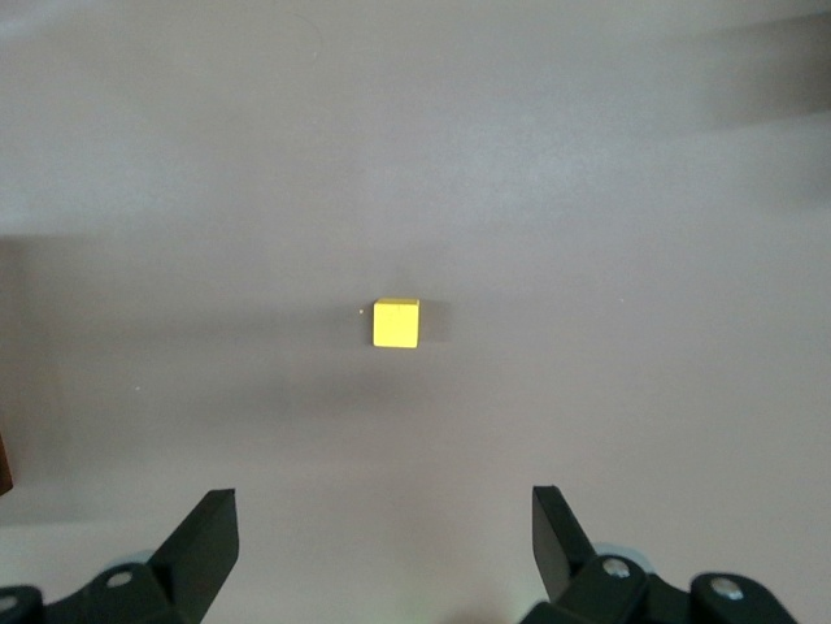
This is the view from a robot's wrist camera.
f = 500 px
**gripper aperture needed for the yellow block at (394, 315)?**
approx. 5.0 cm

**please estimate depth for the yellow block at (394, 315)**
approx. 56.4 cm

